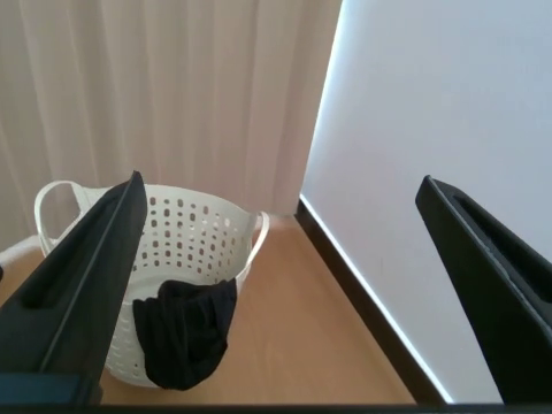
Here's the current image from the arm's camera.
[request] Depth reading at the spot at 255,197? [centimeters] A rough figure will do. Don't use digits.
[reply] One hundred twenty-nine centimetres
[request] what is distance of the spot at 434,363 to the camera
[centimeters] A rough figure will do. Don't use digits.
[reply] Eighty-five centimetres
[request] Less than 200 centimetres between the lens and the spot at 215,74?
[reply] Yep
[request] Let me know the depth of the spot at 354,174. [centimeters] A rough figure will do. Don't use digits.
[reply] One hundred five centimetres
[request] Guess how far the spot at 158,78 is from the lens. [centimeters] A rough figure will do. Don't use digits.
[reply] Ninety-three centimetres
